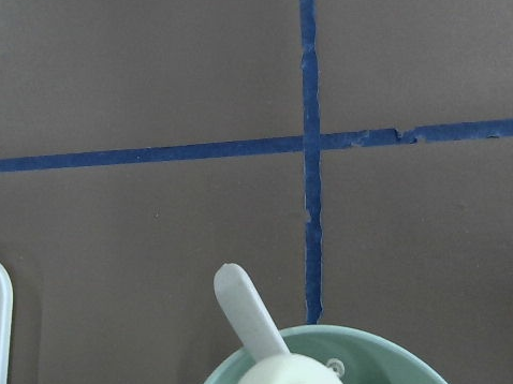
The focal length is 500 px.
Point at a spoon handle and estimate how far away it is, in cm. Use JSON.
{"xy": [239, 300], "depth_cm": 21.7}
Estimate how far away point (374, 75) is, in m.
0.294
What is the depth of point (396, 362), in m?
0.212
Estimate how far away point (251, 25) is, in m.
0.323
